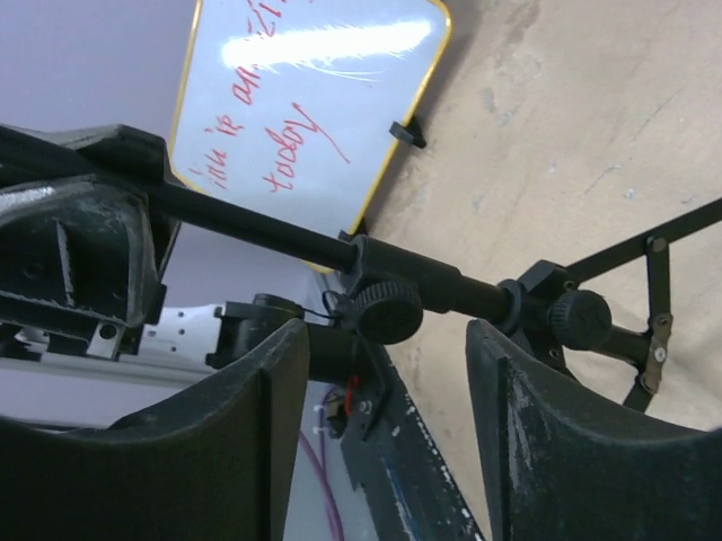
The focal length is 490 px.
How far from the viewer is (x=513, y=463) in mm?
87

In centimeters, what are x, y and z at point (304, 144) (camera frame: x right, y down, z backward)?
(-6.6, -14.7, -58.1)

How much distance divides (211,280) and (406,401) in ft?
1.520

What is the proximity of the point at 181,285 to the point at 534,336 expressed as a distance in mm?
704

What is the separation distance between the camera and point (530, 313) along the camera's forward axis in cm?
17.4

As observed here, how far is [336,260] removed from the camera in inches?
6.34

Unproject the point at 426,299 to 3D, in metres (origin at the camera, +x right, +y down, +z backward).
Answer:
(0.023, 0.010, -0.165)

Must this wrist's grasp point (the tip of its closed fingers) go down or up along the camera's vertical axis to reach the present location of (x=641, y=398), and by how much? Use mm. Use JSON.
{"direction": "down", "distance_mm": 38}

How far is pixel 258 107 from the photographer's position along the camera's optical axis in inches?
23.05

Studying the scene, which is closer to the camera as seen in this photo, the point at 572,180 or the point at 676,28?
the point at 676,28

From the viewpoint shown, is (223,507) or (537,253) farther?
(537,253)

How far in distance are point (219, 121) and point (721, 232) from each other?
21.82 inches

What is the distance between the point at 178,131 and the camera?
25.55 inches

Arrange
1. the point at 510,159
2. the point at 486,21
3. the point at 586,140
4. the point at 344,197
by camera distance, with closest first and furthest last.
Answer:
1. the point at 586,140
2. the point at 510,159
3. the point at 486,21
4. the point at 344,197

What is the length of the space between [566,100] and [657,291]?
188 mm

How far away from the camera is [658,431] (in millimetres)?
63

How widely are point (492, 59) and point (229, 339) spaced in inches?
13.98

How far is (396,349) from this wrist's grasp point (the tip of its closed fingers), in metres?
0.337

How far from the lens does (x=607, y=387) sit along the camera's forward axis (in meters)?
0.247

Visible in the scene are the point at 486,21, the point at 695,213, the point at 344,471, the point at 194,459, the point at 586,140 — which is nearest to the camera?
the point at 194,459

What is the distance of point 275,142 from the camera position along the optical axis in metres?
0.596

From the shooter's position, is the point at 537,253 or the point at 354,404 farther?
the point at 354,404

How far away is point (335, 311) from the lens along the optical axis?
2.049ft

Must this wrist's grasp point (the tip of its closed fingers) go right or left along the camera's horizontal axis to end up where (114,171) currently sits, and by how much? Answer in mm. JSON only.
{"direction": "left", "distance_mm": 78}

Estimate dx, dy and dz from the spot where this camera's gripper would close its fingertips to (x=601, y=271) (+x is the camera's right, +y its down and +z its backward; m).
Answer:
(0.083, -0.017, -0.031)

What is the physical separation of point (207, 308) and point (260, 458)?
42.1 cm

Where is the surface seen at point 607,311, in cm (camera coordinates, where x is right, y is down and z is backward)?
(8.8, 1.5, -16.8)
